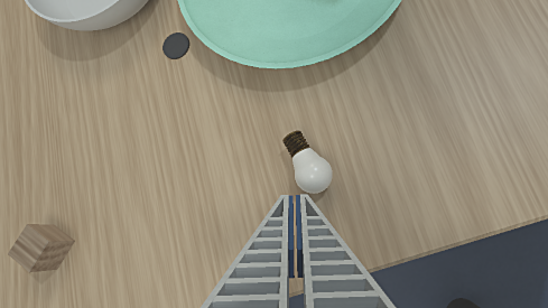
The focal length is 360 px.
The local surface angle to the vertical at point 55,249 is 0°.
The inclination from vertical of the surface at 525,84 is 90°.
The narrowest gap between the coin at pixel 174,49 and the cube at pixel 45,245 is 13cm.
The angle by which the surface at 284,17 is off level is 0°.
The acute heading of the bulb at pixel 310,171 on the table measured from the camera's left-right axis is 62°.
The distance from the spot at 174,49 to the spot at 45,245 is 14cm.
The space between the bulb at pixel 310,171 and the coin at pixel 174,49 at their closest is 10cm.
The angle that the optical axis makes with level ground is 69°.
